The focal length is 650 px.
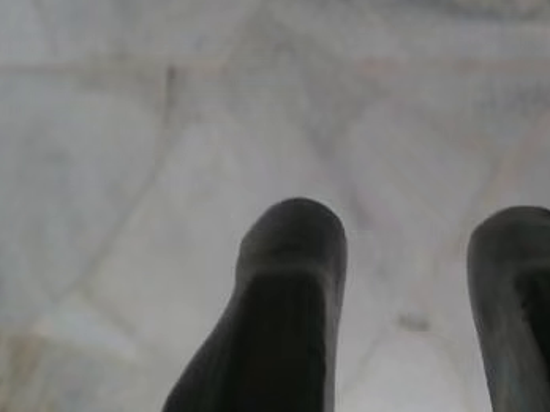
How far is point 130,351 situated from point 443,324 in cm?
33.7

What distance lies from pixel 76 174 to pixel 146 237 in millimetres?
112

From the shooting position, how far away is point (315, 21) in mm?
644

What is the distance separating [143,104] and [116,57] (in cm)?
6.3

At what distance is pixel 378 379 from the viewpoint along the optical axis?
0.622 meters

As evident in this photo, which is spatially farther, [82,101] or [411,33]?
[82,101]

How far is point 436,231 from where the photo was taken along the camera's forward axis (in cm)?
60.3

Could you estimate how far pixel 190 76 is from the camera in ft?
2.270

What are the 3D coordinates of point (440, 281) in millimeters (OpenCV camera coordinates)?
(158, 72, 602)

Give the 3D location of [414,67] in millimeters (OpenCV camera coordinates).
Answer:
(135, -135, 610)

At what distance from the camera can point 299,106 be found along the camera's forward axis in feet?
2.134

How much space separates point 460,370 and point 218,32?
16.49 inches

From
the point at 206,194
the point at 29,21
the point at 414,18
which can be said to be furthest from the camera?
the point at 29,21

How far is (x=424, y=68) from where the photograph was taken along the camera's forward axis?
1.992 ft

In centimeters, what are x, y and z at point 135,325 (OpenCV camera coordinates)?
(-14.8, 12.8, 71.6)

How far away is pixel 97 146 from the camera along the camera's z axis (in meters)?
0.734

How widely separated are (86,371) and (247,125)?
0.325 m

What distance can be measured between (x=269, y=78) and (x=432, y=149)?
182mm

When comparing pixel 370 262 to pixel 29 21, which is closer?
pixel 370 262

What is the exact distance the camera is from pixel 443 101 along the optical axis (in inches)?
23.65

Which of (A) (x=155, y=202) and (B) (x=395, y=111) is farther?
(A) (x=155, y=202)

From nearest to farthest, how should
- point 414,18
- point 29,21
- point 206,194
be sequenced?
point 414,18, point 206,194, point 29,21

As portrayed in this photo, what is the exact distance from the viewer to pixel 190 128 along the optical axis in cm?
69.2
